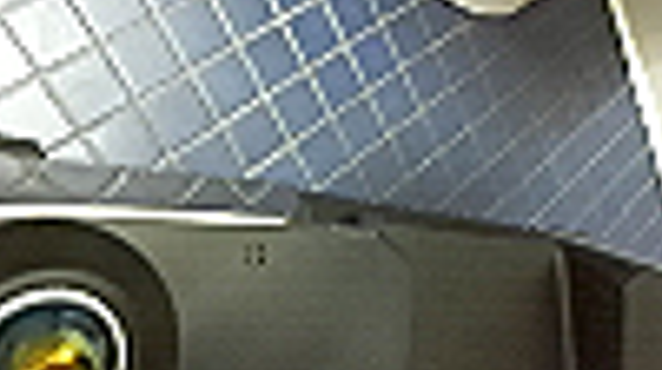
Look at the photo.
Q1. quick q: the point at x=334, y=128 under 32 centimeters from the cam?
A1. no

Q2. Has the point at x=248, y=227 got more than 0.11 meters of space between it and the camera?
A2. yes

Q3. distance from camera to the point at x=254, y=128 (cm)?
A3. It's 56.9 centimeters away.

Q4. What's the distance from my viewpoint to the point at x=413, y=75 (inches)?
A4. Somewhere near 26.2 inches.

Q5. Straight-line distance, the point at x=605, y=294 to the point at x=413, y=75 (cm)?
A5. Around 33.3 centimeters.

